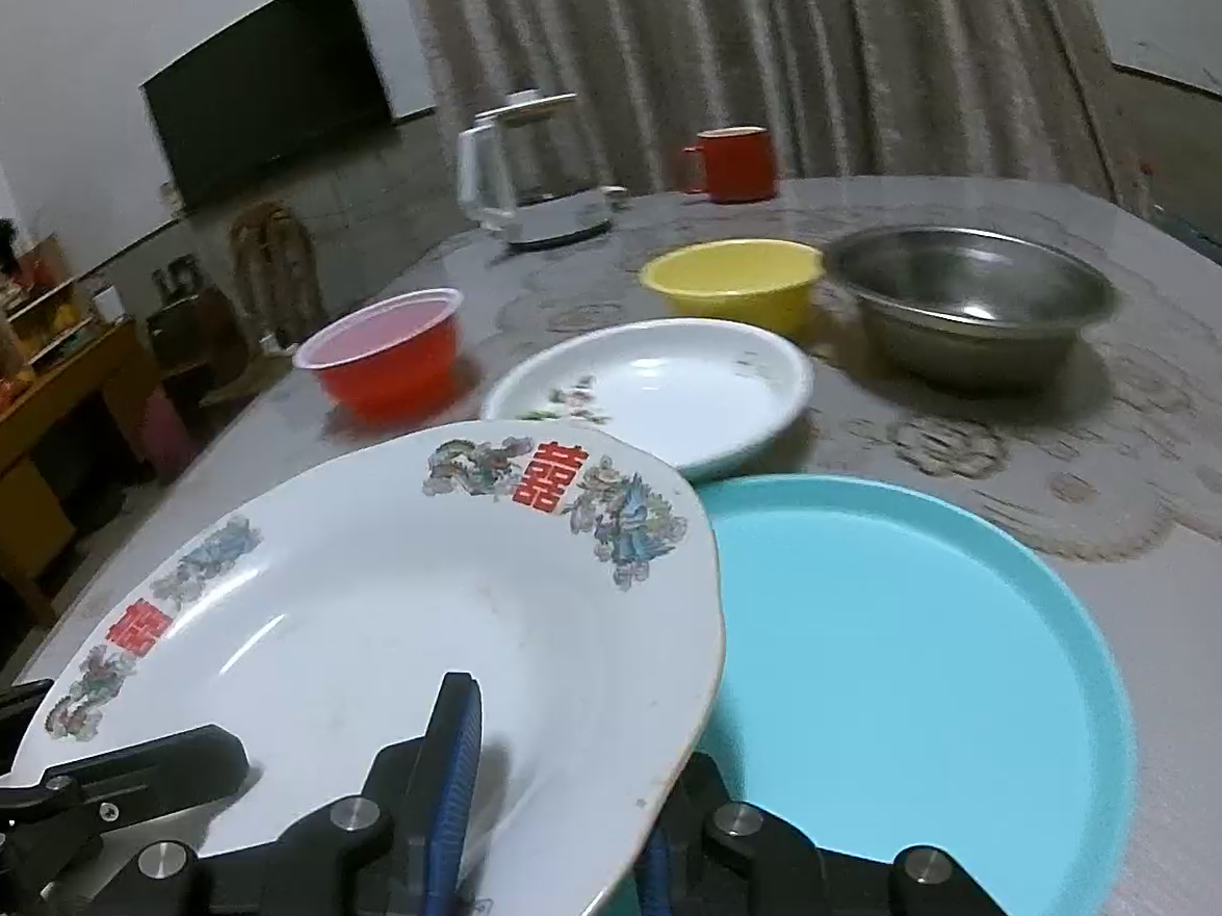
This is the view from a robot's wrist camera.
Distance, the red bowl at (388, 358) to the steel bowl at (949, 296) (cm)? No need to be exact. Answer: Roughly 35 centimetres.
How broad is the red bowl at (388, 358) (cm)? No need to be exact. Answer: My estimate is 9 centimetres.
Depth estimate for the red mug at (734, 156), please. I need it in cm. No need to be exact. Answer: It's roughly 63 centimetres from the lens.
